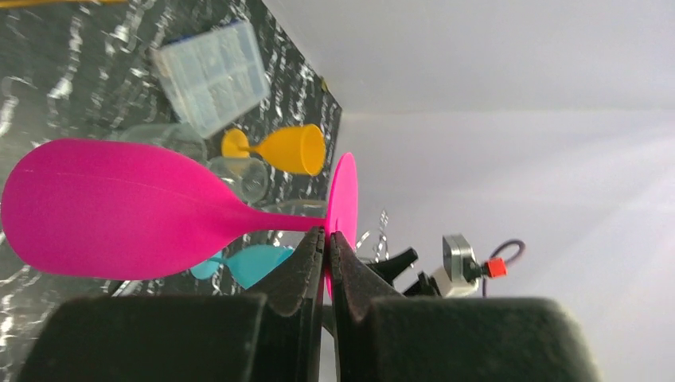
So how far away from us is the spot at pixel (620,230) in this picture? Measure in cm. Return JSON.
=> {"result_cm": 73.3}
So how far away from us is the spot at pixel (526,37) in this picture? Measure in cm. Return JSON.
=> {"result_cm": 67.8}
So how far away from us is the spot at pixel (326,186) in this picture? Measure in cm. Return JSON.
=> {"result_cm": 102.7}
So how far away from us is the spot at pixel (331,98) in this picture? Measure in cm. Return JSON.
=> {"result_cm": 101.6}
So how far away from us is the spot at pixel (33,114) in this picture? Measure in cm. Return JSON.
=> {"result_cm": 35.7}
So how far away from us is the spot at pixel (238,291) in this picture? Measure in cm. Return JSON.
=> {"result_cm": 68.7}
